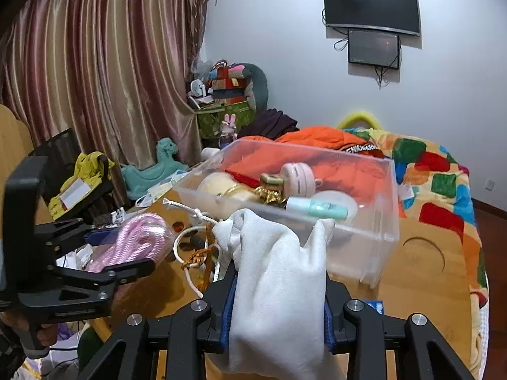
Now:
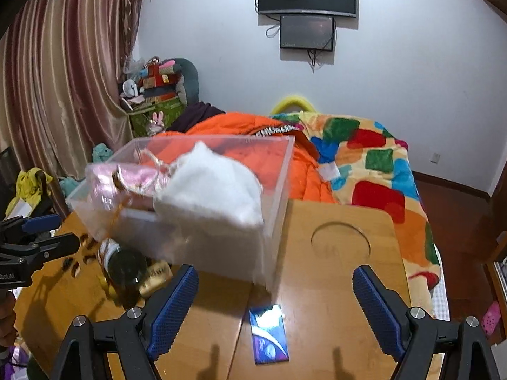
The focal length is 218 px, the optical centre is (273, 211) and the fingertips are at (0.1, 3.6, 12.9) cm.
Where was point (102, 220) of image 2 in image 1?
[208, 211]
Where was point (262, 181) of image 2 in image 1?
[357, 193]
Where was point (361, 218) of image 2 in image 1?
[438, 236]
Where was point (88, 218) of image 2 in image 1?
[194, 208]
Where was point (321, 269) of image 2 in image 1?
[409, 273]
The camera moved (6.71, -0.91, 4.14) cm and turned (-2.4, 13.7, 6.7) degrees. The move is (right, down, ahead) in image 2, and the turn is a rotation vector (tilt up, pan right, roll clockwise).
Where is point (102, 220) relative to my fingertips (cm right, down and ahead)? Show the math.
Same point in image 1: (208, 211)
Lens distortion: too large to triangulate
Depth: about 17.8 cm
Right of the camera: about -18.2 cm
Down from the camera: about 1.0 cm
From the fingertips = (right, down, depth) - fingertips = (-18.2, 1.0, 17.8) - (0.1, 3.6, 12.9) = (-18.3, -2.6, 4.9) cm
Between the fingers? no
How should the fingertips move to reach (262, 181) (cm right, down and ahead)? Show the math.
Same point in image 1: (357, 193)
Lens distortion: too large to triangulate
Depth: about 29.4 cm
Right of the camera = (x - centre x) * depth / focal length = (262 - 273) * 29.4 / 218 = -1.5 cm
Down from the camera = (y - centre y) * depth / focal length = (181 - 211) * 29.4 / 218 = -4.0 cm
From the fingertips = (right, down, depth) - fingertips = (-1.5, -4.0, 29.4) - (0.1, 3.6, 12.9) = (-1.6, -7.6, 16.5) cm
Between the fingers? no
